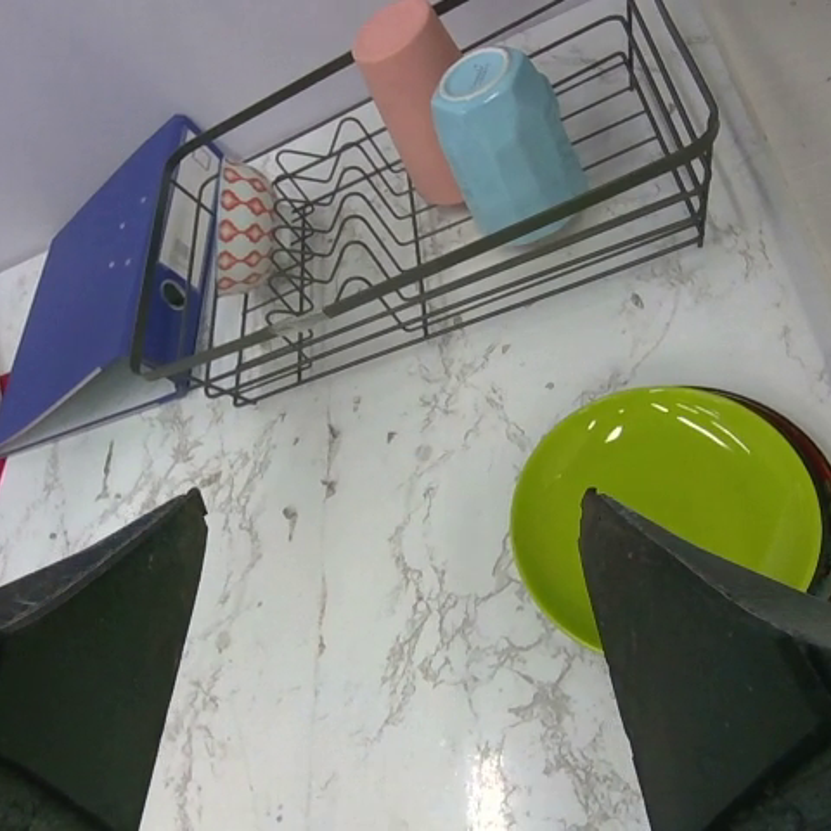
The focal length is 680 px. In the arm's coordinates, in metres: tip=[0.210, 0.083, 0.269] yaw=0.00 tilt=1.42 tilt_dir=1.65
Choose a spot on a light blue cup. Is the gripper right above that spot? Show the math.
Light blue cup: at (508, 148)
Going straight down, the gripper lands at: (627, 683)
Error right in the picture ≈ 0.002 m
Error up in the picture ≈ 0.293 m
Picture right, in the arm's axes = (cos(yaw), sin(yaw)) = (cos(0.00), sin(0.00)) = (1.000, 0.000)
Picture up, in the arm's axes = (-sin(yaw), cos(yaw)) = (0.000, 1.000)
Move = error right × picture right + error up × picture up = 0.002 × (1.000, 0.000) + 0.293 × (0.000, 1.000) = (0.002, 0.293) m
Goal = tip + move = (0.210, 0.083) + (0.002, 0.293) = (0.212, 0.376) m
Length of the move = √(0.002² + 0.293²) = 0.293 m
Lined up (within 0.02 m)? 0.293 ≥ 0.02, so no
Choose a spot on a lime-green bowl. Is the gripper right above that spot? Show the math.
Lime-green bowl: at (688, 457)
Going straight down, the gripper lands at: (627, 683)
Error right in the picture ≈ 0.055 m
Error up in the picture ≈ 0.109 m
Picture right, in the arm's axes = (cos(yaw), sin(yaw)) = (cos(0.00), sin(0.00)) = (1.000, 0.000)
Picture up, in the arm's axes = (-sin(yaw), cos(yaw)) = (0.000, 1.000)
Move = error right × picture right + error up × picture up = 0.055 × (1.000, 0.000) + 0.109 × (0.000, 1.000) = (0.055, 0.109) m
Goal = tip + move = (0.210, 0.083) + (0.055, 0.109) = (0.265, 0.192) m
Length of the move = √(0.055² + 0.109²) = 0.122 m
Lined up (within 0.02 m)? 0.122 ≥ 0.02, so no
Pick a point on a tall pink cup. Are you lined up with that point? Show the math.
Tall pink cup: at (404, 51)
Going straight down, the gripper lands at: (627, 683)
Error right in the picture ≈ -0.045 m
Error up in the picture ≈ 0.370 m
Picture right, in the arm's axes = (cos(yaw), sin(yaw)) = (cos(0.00), sin(0.00)) = (1.000, 0.000)
Picture up, in the arm's axes = (-sin(yaw), cos(yaw)) = (0.000, 1.000)
Move = error right × picture right + error up × picture up = -0.045 × (1.000, 0.000) + 0.370 × (0.000, 1.000) = (-0.045, 0.370) m
Goal = tip + move = (0.210, 0.083) + (-0.045, 0.370) = (0.165, 0.453) m
Length of the move = √((-0.045)² + 0.370²) = 0.373 m
Lined up (within 0.02 m)? 0.373 ≥ 0.02, so no
